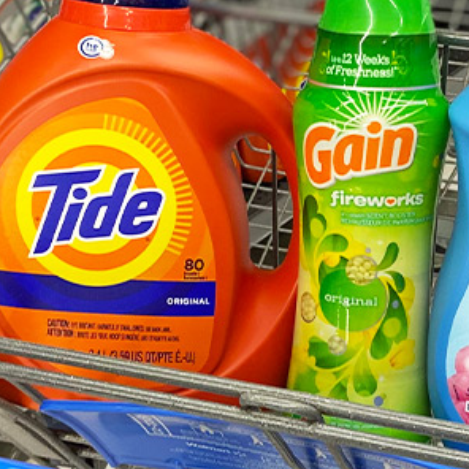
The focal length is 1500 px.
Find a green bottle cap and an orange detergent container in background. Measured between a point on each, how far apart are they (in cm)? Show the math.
Green bottle cap: at (377, 11), depth ≈ 81.2 cm
Orange detergent container in background: at (122, 178), depth ≈ 84.2 cm
Offset in the image plane ≈ 16.8 cm
Depth offset = 84.2 − 81.2 = 3.0 cm
Total distance = √(offset in the image plane² + depth offset²) = √(16.8² + 3.0²) = 17.1 cm
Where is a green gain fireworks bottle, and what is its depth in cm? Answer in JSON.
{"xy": [368, 200], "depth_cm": 82.4}
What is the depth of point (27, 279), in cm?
85.5
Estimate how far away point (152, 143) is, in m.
0.846
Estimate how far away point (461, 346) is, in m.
0.830
